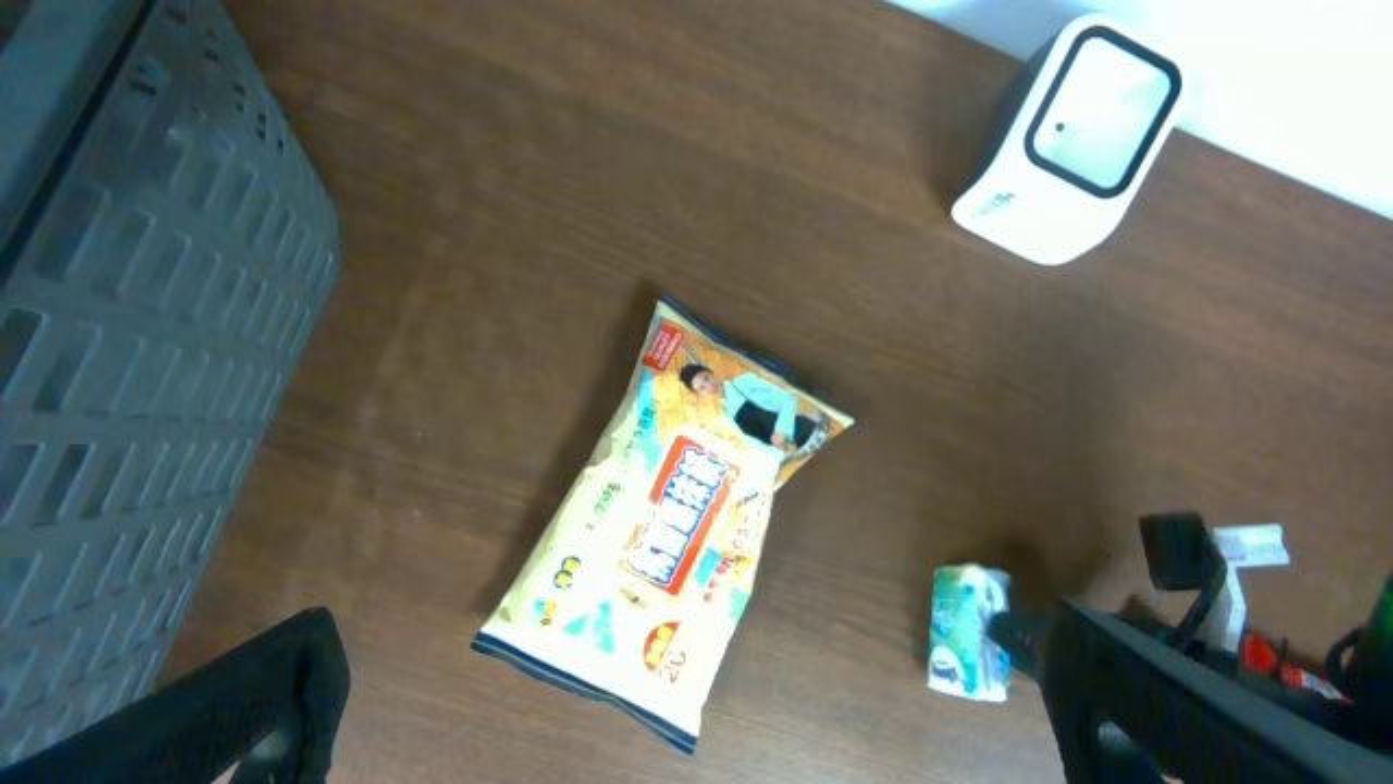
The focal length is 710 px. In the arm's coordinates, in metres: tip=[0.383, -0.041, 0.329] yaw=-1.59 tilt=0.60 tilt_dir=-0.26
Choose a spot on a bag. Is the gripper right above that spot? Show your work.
Bag: pixel (621, 608)
Going straight down, the gripper lands at: (606, 520)
Offset right in the picture ≈ 0.009 m
Offset up in the picture ≈ -0.049 m
Picture right, in the arm's axes = (cos(yaw), sin(yaw)) = (cos(-1.59), sin(-1.59)) = (-0.019, -1.000)
Picture up, in the arm's axes = (-sin(yaw), cos(yaw)) = (1.000, -0.019)
Move = offset right · picture right + offset up · picture up = 0.009 · (-0.019, -1.000) + (-0.049) · (1.000, -0.019) = (-0.049, -0.008) m
Goal = tip + move = (0.383, -0.041) + (-0.049, -0.008) = (0.334, -0.049) m
Length of the move = √((-0.049)² + (-0.008)²) = 0.050 m
Lined up (within 0.02 m)? 0.050 ≥ 0.02, so no
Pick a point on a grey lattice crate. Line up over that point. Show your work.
Grey lattice crate: pixel (170, 247)
Going straight down, the gripper lands at: (606, 520)
Offset right in the picture ≈ -0.151 m
Offset up in the picture ≈ 0.096 m
Picture right, in the arm's axes = (cos(yaw), sin(yaw)) = (cos(-1.59), sin(-1.59)) = (-0.019, -1.000)
Picture up, in the arm's axes = (-sin(yaw), cos(yaw)) = (1.000, -0.019)
Move = offset right · picture right + offset up · picture up = -0.151 · (-0.019, -1.000) + 0.096 · (1.000, -0.019) = (0.099, 0.149) m
Goal = tip + move = (0.383, -0.041) + (0.099, 0.149) = (0.482, 0.108) m
Length of the move = √(0.099² + 0.149²) = 0.179 m
Lined up before moving (within 0.02 m)? 0.179 ≥ 0.02, so no
